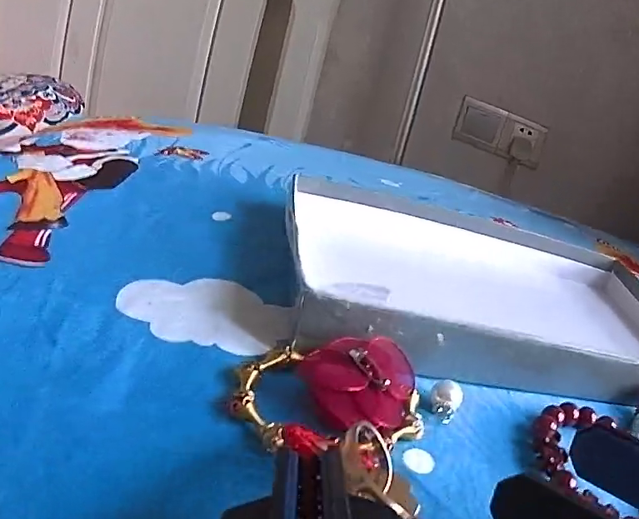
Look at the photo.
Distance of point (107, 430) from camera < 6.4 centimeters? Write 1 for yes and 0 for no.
0
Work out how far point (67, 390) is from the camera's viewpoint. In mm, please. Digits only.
167
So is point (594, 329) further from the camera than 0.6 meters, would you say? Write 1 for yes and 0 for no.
0
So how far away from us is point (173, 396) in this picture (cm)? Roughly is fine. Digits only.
18
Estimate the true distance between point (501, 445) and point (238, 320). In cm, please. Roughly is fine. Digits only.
13
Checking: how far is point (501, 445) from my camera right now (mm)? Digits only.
196
